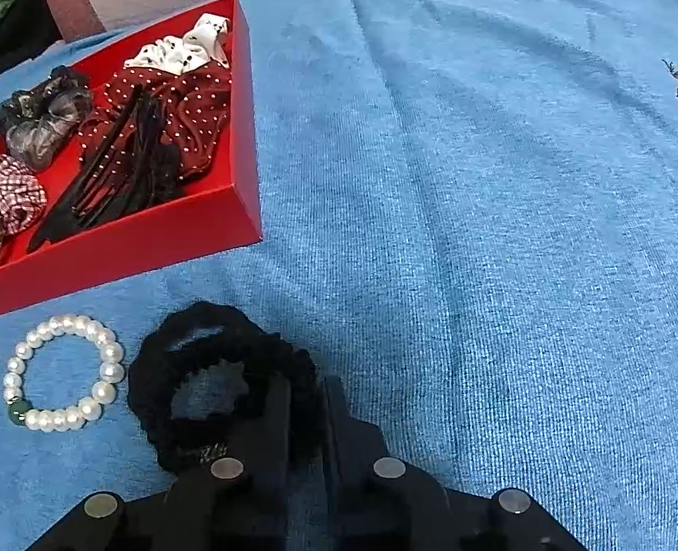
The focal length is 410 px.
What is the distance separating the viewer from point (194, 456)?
12.0 centimetres

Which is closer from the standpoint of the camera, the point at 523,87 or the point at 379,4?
the point at 523,87

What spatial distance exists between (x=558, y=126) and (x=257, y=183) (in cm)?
15.5

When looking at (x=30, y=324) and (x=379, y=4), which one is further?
(x=379, y=4)

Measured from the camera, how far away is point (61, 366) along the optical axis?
153mm

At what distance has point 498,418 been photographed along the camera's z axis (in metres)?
0.116

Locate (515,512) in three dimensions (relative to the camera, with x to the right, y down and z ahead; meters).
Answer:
(0.035, 0.045, 0.063)

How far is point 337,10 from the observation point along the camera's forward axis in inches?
11.25

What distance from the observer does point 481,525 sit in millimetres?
65

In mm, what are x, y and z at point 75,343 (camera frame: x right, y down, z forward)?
(-121, 31, 158)

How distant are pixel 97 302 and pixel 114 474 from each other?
84mm

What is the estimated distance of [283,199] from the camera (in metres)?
0.183

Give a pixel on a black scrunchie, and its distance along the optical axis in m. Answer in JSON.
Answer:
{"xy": [173, 356], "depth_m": 0.138}

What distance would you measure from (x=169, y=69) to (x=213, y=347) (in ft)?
0.659

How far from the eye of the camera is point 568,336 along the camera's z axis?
124 mm

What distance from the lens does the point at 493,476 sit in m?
0.105

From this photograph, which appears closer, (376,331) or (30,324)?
(376,331)

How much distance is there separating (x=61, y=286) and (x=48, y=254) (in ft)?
0.087
